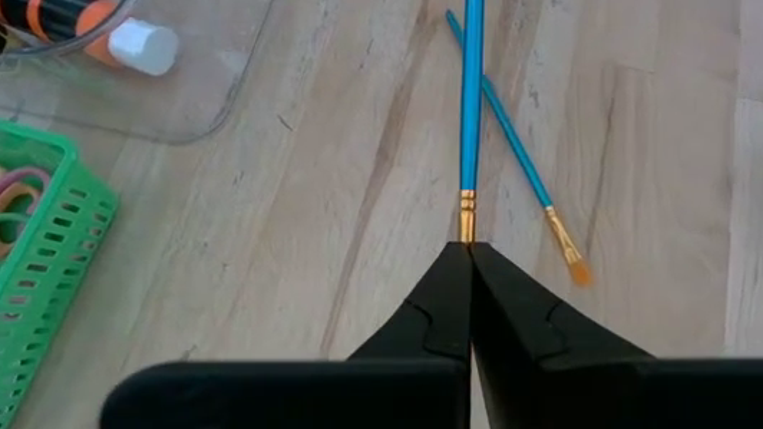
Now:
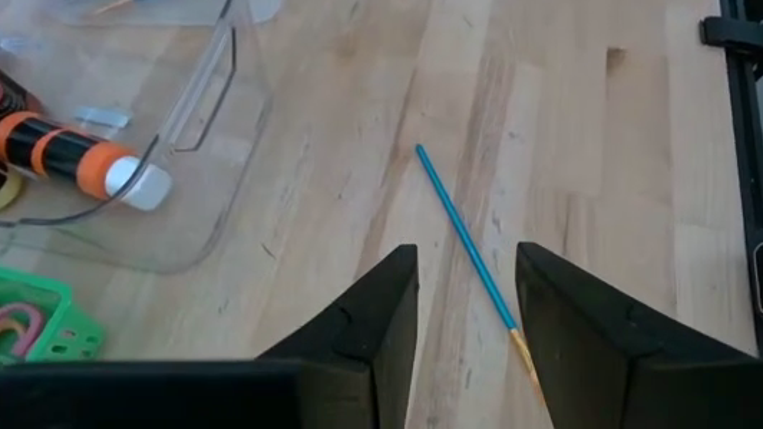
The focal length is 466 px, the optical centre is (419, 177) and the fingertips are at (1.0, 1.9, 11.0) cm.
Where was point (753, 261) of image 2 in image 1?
out of view
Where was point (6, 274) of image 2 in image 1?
[13, 130]
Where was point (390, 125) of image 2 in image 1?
out of view
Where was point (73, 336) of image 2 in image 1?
[84, 197]
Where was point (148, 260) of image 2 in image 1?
[159, 129]
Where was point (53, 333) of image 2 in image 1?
[60, 188]
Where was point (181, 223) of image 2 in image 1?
[191, 91]
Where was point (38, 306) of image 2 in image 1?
[48, 169]
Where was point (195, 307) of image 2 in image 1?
[210, 178]
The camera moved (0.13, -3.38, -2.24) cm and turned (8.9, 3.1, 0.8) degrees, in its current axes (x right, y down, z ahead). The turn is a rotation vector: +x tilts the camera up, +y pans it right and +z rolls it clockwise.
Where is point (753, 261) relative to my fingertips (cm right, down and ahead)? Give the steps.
Same point in image 1: out of view, so can't triangulate
Depth by eye: about 27.6 cm
Right of the camera: about 20.1 cm
Down from the camera: about 5.1 cm
From the fingertips = (right, down, depth) - fingertips = (20.1, 5.1, 27.6) - (1.0, 1.9, 11.0) = (19.1, 3.2, 16.6) cm
Would closing now pinch that exact spot? no
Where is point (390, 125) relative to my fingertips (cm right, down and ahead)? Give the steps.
Same point in image 1: out of view, so can't triangulate
Depth by eye: about 32.2 cm
Right of the camera = (x - centre x) * depth / focal length = (390 - 419) * 32.2 / 466 = -2.0 cm
Down from the camera = (y - centre y) * depth / focal length = (125 - 177) * 32.2 / 466 = -3.6 cm
From the fingertips = (right, down, depth) - fingertips = (-2.0, -3.6, 32.2) - (1.0, 1.9, 11.0) = (-3.0, -5.5, 21.2) cm
Would closing now pinch that exact spot? no
